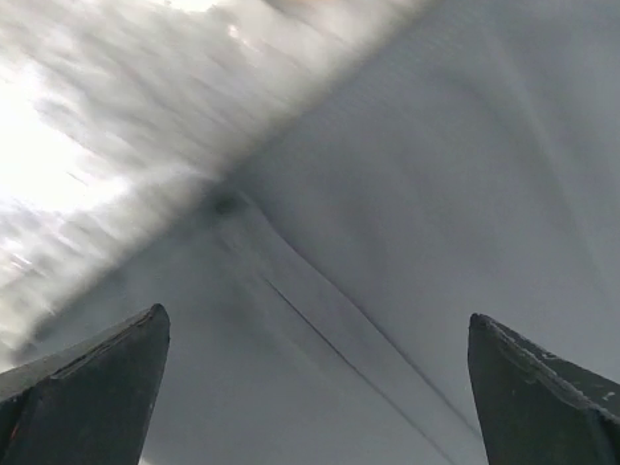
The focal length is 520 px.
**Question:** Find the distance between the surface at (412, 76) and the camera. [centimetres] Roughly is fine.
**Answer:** 20 centimetres.

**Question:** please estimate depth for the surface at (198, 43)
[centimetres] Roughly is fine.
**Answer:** The depth is 18 centimetres.

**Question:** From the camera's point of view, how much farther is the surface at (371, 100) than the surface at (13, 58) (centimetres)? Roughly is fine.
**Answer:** Around 3 centimetres, I think.

